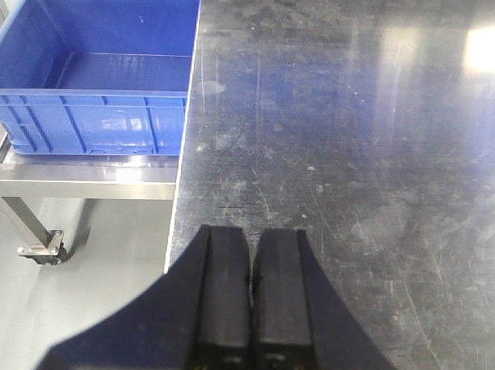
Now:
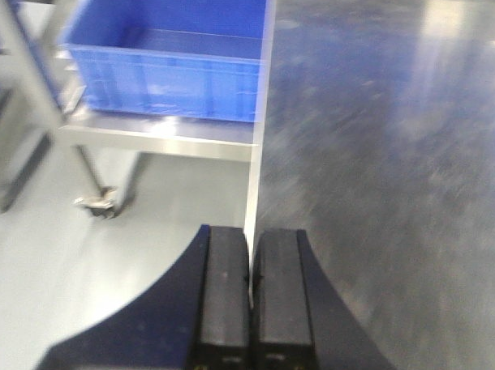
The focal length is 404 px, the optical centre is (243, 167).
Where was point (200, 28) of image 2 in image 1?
[142, 50]
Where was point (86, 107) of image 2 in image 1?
[12, 153]
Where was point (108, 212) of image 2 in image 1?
[55, 259]
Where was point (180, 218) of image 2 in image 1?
[139, 256]
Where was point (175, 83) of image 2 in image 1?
[111, 122]
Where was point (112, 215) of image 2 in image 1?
[60, 262]
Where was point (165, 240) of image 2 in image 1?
[123, 284]
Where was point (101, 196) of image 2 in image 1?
[46, 245]
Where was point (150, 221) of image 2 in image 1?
[106, 263]
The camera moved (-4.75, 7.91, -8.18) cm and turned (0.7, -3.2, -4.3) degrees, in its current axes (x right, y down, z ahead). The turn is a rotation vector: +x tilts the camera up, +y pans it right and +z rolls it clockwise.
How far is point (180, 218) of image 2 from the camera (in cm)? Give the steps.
Match in image 1: (139, 256)
Lens distortion: small
With the camera's turn undone = (139, 256) rotated by (-0.7, 3.2, 4.3) degrees = (156, 253)
Shift in y = 253 - 218 = 35 px
Pixels from centre = 253 - 167 = 86 px
Depth = (focal length · move down - pixels from centre · move ahead) / shift = (404 · 7.91 - 86 · (-8.18)) / 35 = (3195.64 - (-703.48)) / 35 = 3899.12 / 35 = 111.4 cm
